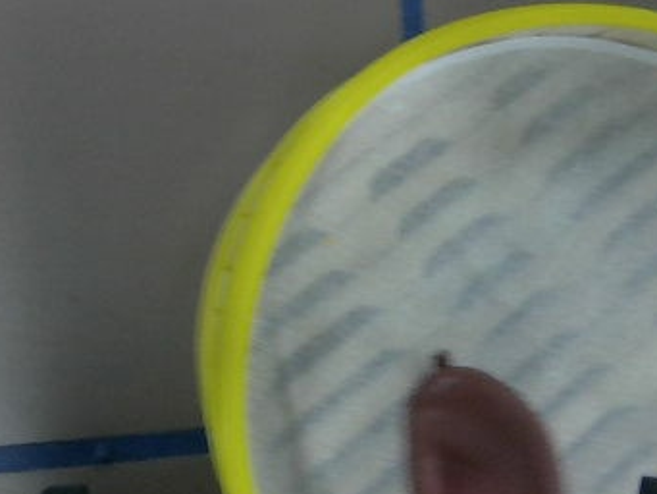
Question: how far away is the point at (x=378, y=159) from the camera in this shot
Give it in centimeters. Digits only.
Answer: 28.2

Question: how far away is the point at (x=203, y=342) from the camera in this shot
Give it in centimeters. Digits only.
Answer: 33.1

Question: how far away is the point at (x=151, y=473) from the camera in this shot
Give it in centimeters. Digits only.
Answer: 35.3

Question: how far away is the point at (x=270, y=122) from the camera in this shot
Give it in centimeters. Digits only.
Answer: 36.1

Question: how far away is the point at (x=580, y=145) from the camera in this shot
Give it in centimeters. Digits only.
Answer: 29.5

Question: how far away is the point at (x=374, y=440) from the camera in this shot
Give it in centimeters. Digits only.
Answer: 29.7

